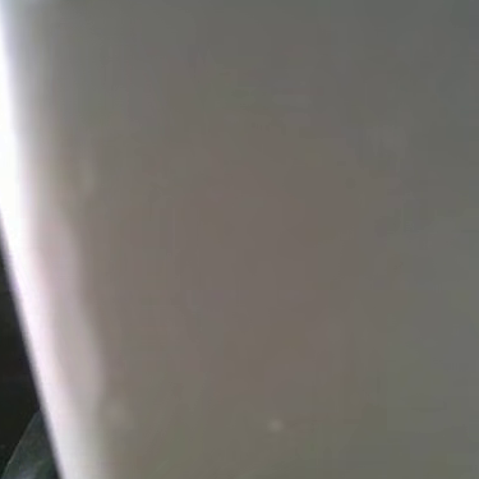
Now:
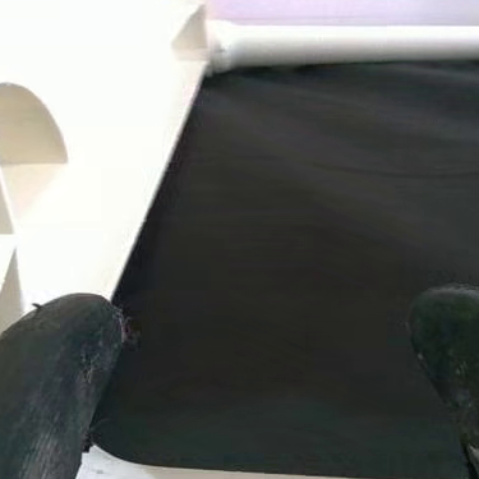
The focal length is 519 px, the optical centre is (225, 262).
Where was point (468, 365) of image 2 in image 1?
on the gripper
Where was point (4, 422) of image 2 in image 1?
on the gripper
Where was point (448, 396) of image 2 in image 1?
on the gripper
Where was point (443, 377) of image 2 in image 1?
on the gripper
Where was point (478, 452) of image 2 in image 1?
on the gripper
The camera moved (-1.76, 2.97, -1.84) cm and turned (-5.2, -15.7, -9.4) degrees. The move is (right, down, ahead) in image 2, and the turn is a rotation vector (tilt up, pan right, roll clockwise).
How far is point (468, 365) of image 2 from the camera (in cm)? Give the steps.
Match in image 1: it moves with the camera, so can't triangulate
Depth by eye ≈ 8.0 cm
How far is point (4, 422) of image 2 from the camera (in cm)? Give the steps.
Match in image 1: it moves with the camera, so can't triangulate
Depth by eye ≈ 6.1 cm
